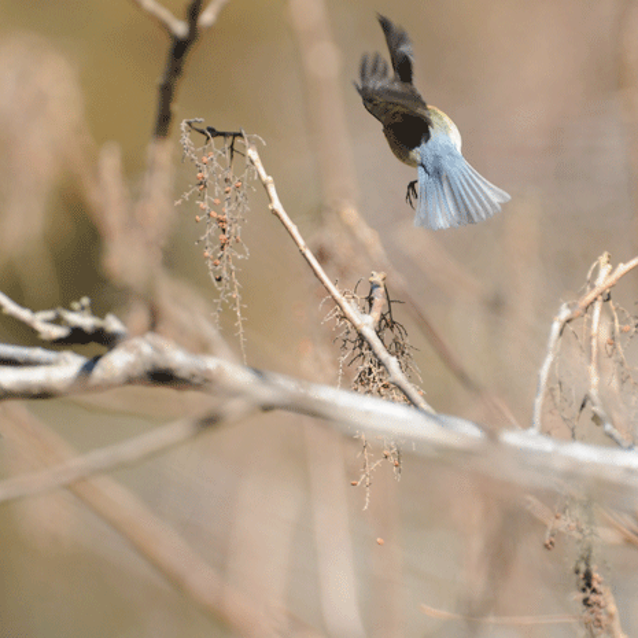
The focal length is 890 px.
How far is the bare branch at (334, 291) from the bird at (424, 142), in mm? 208mm
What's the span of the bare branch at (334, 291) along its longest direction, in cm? 15.6cm
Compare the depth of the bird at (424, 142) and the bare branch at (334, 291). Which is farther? the bird
